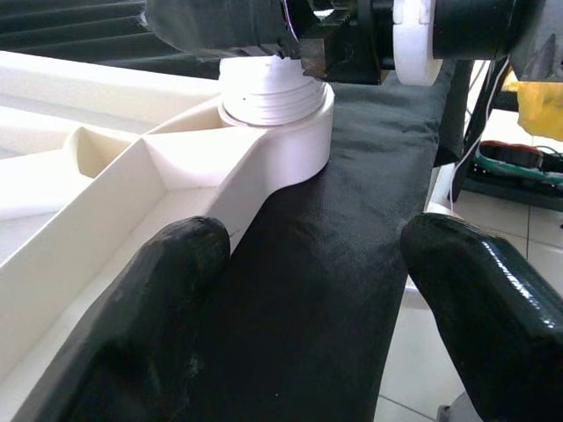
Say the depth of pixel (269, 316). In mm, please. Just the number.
139
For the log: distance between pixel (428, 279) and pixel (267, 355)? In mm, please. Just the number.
69
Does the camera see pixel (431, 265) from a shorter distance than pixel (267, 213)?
yes
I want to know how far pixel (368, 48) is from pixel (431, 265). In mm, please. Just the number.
60
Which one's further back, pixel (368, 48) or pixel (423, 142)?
pixel (423, 142)
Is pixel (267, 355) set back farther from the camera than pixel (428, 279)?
yes
